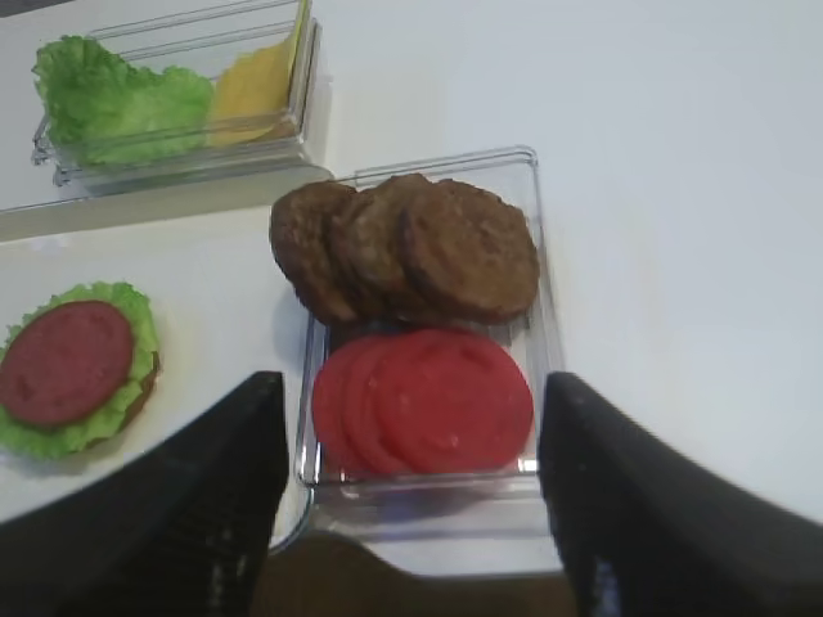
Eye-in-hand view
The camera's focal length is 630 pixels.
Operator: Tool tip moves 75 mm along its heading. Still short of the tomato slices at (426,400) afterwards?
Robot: yes
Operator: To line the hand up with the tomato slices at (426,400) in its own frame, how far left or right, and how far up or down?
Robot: 7 mm to the right; 102 mm down
